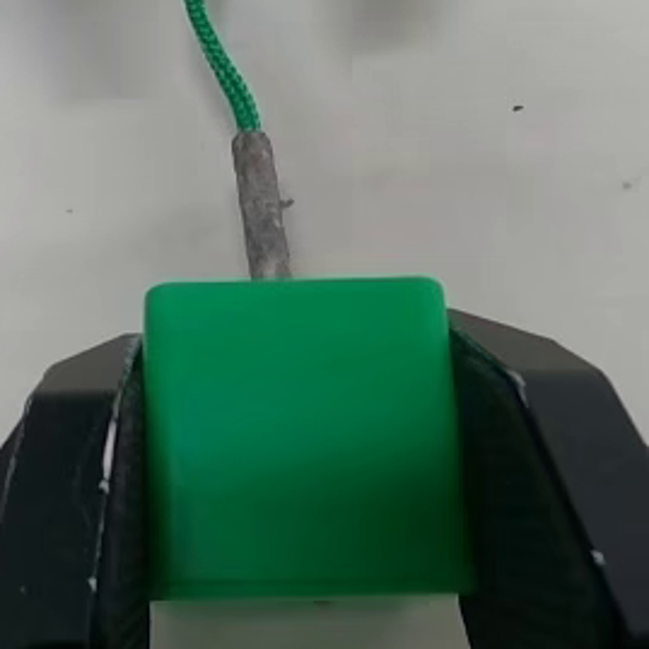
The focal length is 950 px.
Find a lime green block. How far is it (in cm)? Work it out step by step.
Position in the image: (302, 474)
Edge pixels: (301, 280), (312, 598)
Apparent span = sqrt((312 - 301)**2 + (598 - 280)**2) = 318 px
Real span ~ 2.7 cm
Distance from the camera = focal length * real span / apparent span = 950 * 2.7 / 318 = 8.1 cm
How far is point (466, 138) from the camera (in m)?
0.122
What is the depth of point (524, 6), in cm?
12.9
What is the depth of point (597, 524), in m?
0.061
